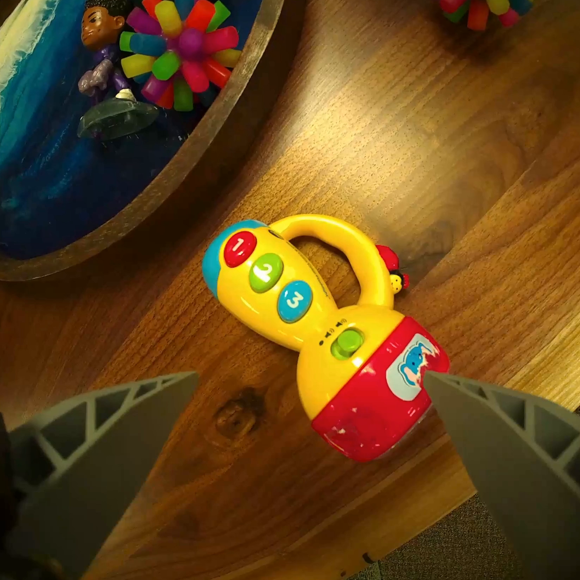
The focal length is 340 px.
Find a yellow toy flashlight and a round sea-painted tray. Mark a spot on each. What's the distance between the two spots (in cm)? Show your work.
Yellow toy flashlight: pixel (299, 304), depth ≈ 17.3 cm
Round sea-painted tray: pixel (259, 54), depth ≈ 18.7 cm
Offset across the image ≈ 14.6 cm
Depth offset = 18.7 - 17.3 = 1.4 cm
Total distance = √(offset across the image² + depth offset²) = √(14.6² + 1.4²) = 14.7 cm
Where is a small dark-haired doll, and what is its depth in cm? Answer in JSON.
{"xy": [100, 46], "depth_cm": 20.8}
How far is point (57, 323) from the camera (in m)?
0.269
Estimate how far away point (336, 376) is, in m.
0.152
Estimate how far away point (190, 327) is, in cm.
24.7
